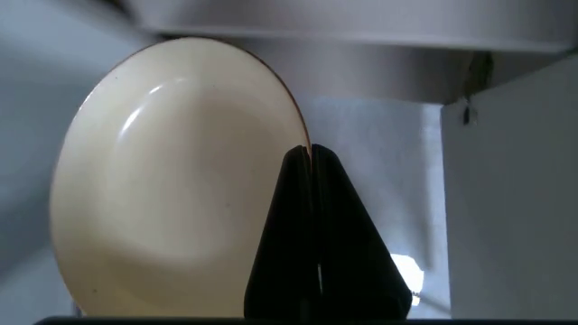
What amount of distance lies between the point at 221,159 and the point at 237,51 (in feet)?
0.219

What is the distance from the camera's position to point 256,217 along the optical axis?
180 mm

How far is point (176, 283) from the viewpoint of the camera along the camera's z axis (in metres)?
0.180

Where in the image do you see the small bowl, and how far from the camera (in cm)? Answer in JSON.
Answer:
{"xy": [172, 171], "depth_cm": 19.8}

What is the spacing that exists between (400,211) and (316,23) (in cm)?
51.0

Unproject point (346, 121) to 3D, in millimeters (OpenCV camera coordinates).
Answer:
(123, -85, 619)

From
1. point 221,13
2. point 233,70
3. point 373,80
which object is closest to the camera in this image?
point 233,70

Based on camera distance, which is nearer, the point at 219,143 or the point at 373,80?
the point at 219,143

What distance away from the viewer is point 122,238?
192mm

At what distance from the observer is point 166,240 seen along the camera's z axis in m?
0.191

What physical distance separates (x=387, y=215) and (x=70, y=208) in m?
0.598

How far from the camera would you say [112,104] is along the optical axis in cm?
19.5

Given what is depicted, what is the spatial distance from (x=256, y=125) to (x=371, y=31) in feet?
0.450

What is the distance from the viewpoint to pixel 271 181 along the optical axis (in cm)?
17.8

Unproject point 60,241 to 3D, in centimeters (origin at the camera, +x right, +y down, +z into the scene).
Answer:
(-13.7, 4.8, 17.8)

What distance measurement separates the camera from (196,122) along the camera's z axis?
0.196m

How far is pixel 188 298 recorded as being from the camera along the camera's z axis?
0.568 ft
